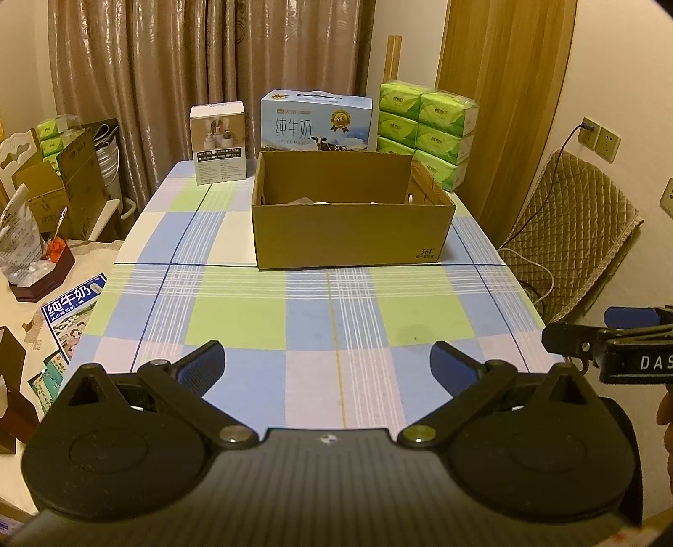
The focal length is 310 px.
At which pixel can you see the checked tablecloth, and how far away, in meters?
[337, 320], 0.466 meters

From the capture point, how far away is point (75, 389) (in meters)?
0.063

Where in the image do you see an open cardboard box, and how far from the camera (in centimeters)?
(351,229), 49.5 centimeters

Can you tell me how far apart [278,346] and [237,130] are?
1.710ft

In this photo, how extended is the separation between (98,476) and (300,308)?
0.442m

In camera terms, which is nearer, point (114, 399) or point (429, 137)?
point (114, 399)

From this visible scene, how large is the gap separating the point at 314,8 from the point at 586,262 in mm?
1572

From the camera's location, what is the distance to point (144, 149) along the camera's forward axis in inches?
57.79

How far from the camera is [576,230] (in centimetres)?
74.0

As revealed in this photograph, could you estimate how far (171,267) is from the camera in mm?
517

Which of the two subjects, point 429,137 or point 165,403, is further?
point 429,137

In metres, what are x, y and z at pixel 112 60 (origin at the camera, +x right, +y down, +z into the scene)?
(-1.124, -1.077, 1.065)

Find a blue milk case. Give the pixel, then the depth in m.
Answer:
[316, 121], 0.703 m

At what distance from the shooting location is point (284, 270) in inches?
21.15

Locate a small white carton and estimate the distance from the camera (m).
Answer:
[218,142], 0.676 m

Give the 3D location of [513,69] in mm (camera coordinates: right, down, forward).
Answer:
(573, -614, 703)

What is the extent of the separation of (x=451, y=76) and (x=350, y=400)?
0.858m

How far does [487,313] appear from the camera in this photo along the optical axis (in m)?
0.489

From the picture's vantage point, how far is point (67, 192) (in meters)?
0.862

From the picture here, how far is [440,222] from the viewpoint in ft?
1.674

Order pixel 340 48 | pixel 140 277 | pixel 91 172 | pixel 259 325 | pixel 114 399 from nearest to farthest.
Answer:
pixel 114 399 < pixel 259 325 < pixel 140 277 < pixel 91 172 < pixel 340 48
